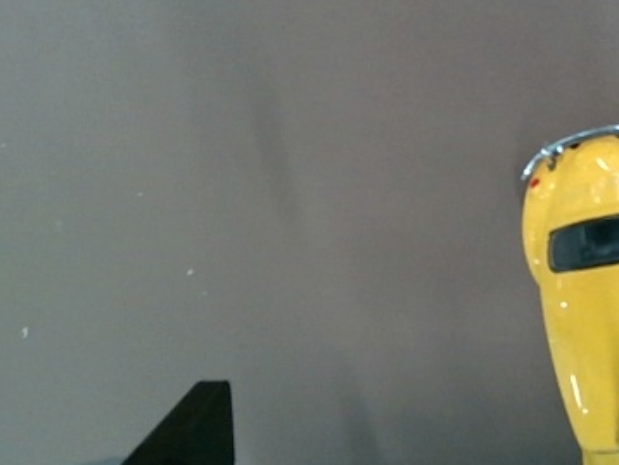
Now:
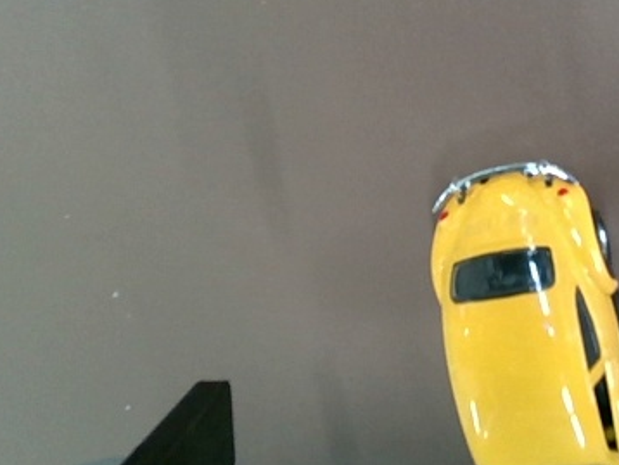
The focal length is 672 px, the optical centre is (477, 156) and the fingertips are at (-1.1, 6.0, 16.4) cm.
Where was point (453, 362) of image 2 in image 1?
[553, 335]
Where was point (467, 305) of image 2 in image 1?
[565, 275]
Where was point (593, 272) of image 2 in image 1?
out of view
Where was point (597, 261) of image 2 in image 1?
out of view
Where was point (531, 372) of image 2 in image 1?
out of view
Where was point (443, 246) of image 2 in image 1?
[536, 214]
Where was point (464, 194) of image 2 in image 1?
[555, 159]
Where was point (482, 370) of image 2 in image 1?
[582, 343]
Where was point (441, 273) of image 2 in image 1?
[535, 244]
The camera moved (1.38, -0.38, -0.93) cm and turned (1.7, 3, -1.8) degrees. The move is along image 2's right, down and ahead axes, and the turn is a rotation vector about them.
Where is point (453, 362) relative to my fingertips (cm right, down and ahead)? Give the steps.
In image 1: (553, 335)
Lens distortion: small
With the camera's turn undone = (553, 335) rotated by (-1.7, -3, 1.8) degrees = (512, 357)
Disparity in x = 512 - 453 = 59 px
Pixels from centre = 512 - 477 = 35 px
Depth = (focal length · move right - pixels from centre · move ahead) / disparity = (672 · 1.38 - 35 · (-0.93)) / 59 = (927.36 - (-32.55)) / 59 = 959.91 / 59 = 16.3 cm
Right of the camera = (x - centre x) · depth / focal length = (453 - 477) · 16.3 / 672 = -0.6 cm
Down from the camera = (y - centre y) · depth / focal length = (362 - 156) · 16.3 / 672 = 5.0 cm
Offset = (right, down, depth) - fingertips = (-0.6, 5.0, 16.3) - (-1.1, 6.0, 16.4) = (0.5, -1.0, -0.1) cm
Between the fingers? yes
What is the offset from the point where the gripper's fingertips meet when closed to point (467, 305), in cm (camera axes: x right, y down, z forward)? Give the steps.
In image 1: (565, 275)
Lens distortion: small
With the camera's turn undone = (565, 275) rotated by (-1.7, -3, 1.8) degrees = (526, 297)
Disparity in x = 526 - 467 = 59 px
Pixels from centre = 526 - 477 = 49 px
Depth = (focal length · move right - pixels from centre · move ahead) / disparity = (672 · 1.38 - 49 · (-0.93)) / 59 = (927.36 - (-45.57)) / 59 = 972.93 / 59 = 16.5 cm
Right of the camera = (x - centre x) · depth / focal length = (467 - 477) · 16.5 / 672 = -0.2 cm
Down from the camera = (y - centre y) · depth / focal length = (305 - 156) · 16.5 / 672 = 3.7 cm
Offset = (right, down, depth) - fingertips = (-0.2, 3.7, 16.5) - (-1.1, 6.0, 16.4) = (0.9, -2.3, 0.1) cm
Between the fingers? no
